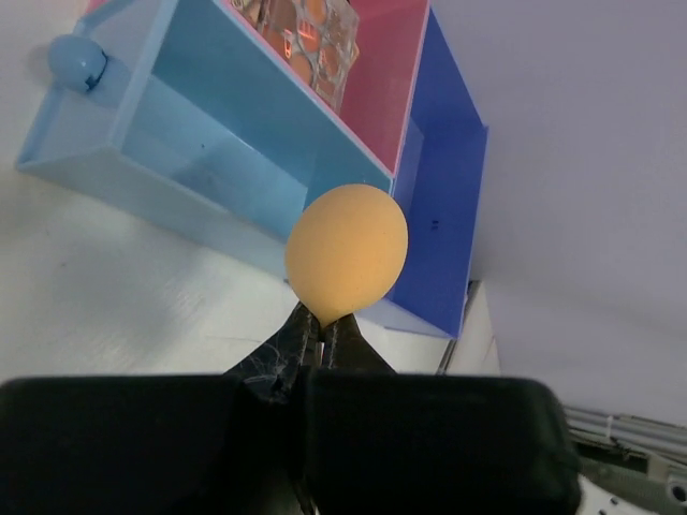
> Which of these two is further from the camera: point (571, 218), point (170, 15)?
The more distant is point (571, 218).
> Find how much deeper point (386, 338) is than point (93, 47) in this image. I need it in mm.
Around 284 mm, I think.
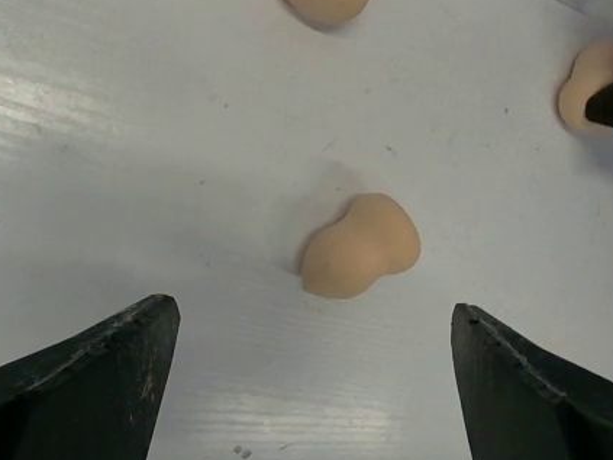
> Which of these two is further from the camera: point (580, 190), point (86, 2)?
The more distant is point (580, 190).
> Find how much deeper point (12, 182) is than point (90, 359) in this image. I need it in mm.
Around 111 mm, I think.
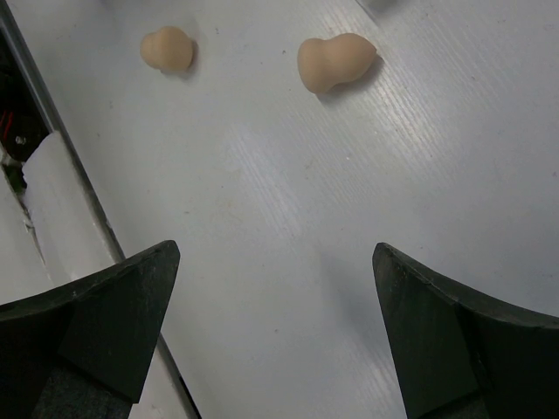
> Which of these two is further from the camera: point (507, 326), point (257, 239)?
The more distant is point (257, 239).
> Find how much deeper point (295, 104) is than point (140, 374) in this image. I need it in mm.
Around 176 mm, I think.
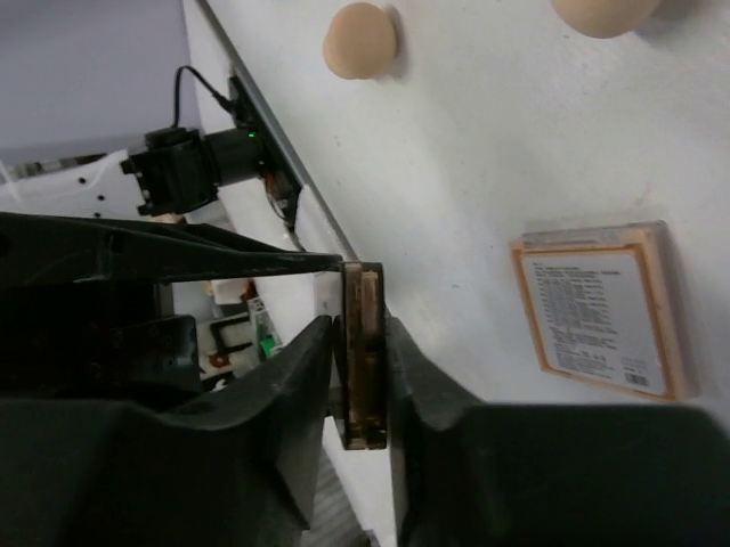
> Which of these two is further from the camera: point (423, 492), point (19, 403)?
The more distant is point (423, 492).
